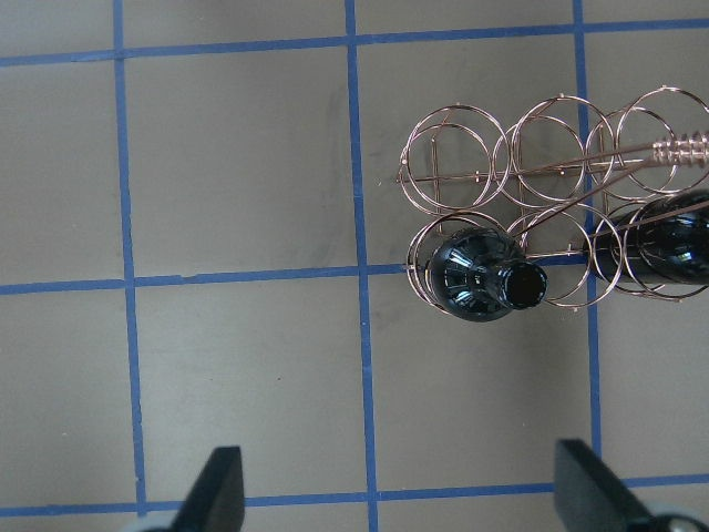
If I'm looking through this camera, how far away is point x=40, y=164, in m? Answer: The z-distance from the camera to point x=40, y=164 is 0.536 m.
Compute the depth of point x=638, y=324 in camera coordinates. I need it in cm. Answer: The distance from the camera to point x=638, y=324 is 53.8 cm.
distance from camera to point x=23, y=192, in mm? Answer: Seen from the camera, point x=23, y=192 lies at a depth of 537 mm.
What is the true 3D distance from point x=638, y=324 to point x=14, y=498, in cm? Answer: Measured in 3D, the distance from point x=638, y=324 to point x=14, y=498 is 69.0 cm.
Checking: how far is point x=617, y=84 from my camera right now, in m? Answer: From the viewpoint of this photo, point x=617, y=84 is 0.533 m away.
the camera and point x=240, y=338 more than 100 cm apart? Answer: No
